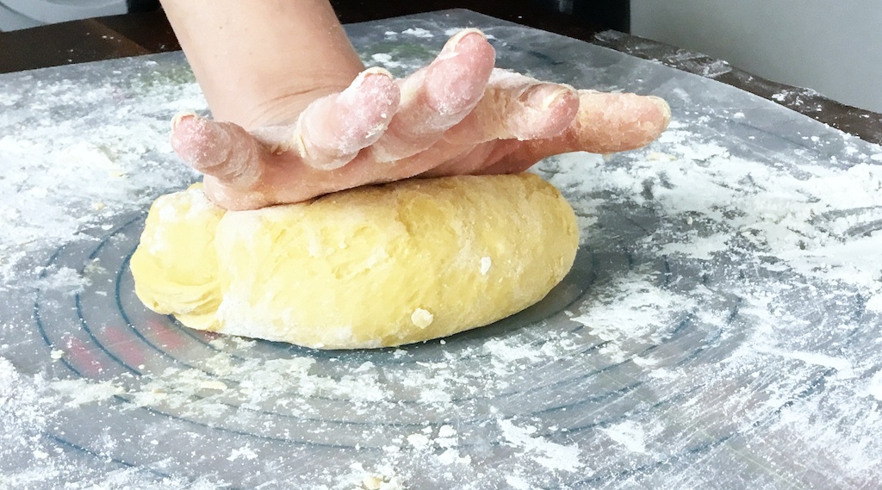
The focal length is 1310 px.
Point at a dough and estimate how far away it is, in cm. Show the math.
Location: (357, 262)
Edges: (135, 276), (576, 244)
Size in pixels = √((576 - 135)² + (276 - 244)²) = 442 px
True size ≈ 16.0 cm
Depth = focal length × true size / size in pixels = 1310 × 16.0 / 442 = 47.4 cm
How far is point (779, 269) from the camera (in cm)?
53.1
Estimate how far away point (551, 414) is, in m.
0.434
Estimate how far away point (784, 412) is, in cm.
43.5
